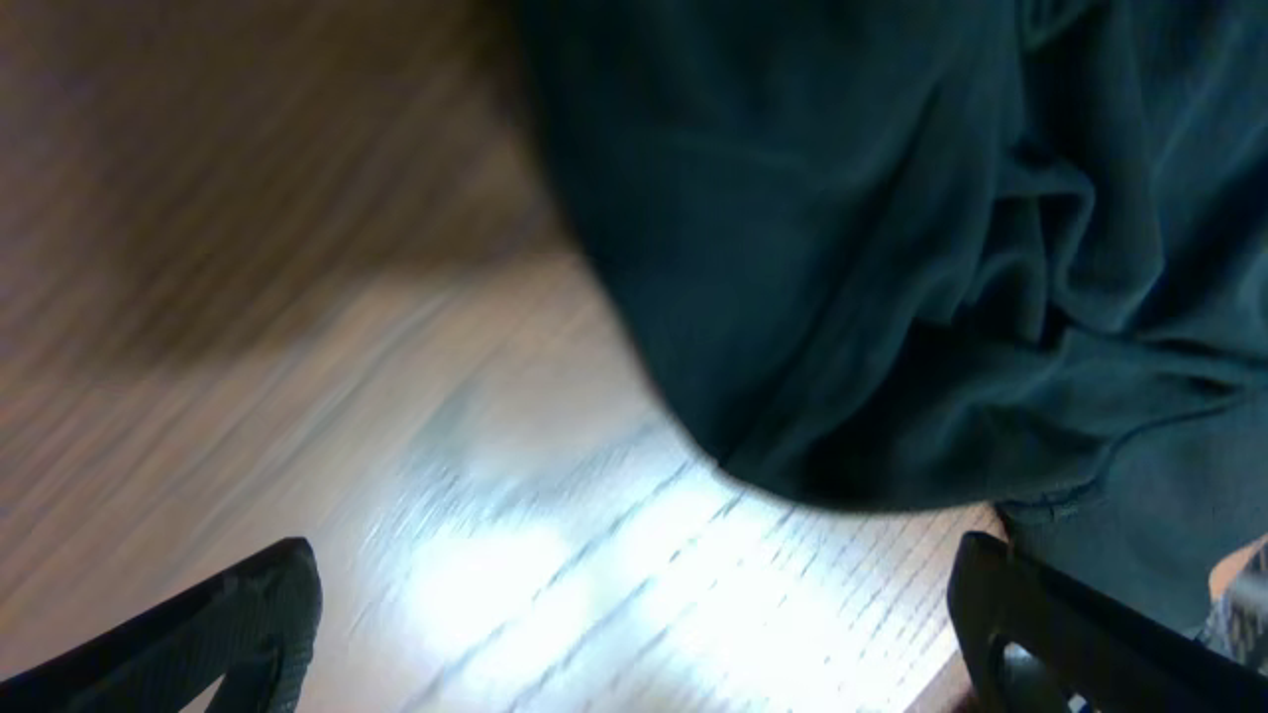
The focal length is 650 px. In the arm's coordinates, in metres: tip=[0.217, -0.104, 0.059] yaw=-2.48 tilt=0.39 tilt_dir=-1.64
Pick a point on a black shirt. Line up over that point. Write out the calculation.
Black shirt: pixel (894, 236)
Where the gripper would land: (554, 452)
Gap right in the image ≈ 0.090 m
Gap up in the image ≈ 0.055 m
Image right, in the arm's axes = (cos(yaw), sin(yaw)) = (cos(-2.48), sin(-2.48)) = (-0.789, -0.614)
Image up, in the arm's axes = (-sin(yaw), cos(yaw)) = (0.614, -0.789)
Move = gap right * image right + gap up * image up = 0.090 * (-0.789, -0.614) + 0.055 * (0.614, -0.789) = (-0.037, -0.099) m
Goal = tip + move = (0.217, -0.104) + (-0.037, -0.099) = (0.180, -0.203) m
Distance to move = sqrt((-0.037)^2 + (-0.099)^2) = 0.106 m
Already lined up (within 0.02 m)? 0.106 >= 0.02, so no
